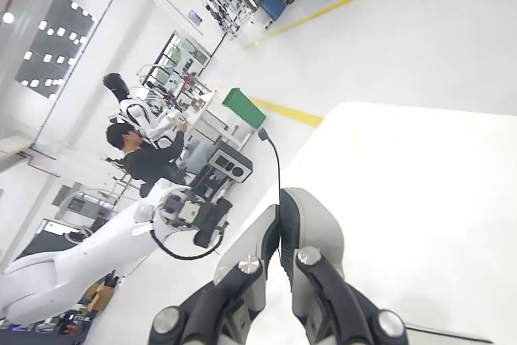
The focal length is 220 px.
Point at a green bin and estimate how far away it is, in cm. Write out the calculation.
Pixel: (236, 101)
Edge pixels: (228, 94), (263, 121)
Apparent size = sqrt((263 - 228)^2 + (121 - 94)^2) = 44 px
Real size: about 48.7 cm
Distance from the camera = focal length * real size / apparent size = 220 * 48.7 / 44 = 243.5 cm
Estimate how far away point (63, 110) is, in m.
4.95
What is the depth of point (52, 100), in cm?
487.9
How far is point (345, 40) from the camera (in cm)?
223.7
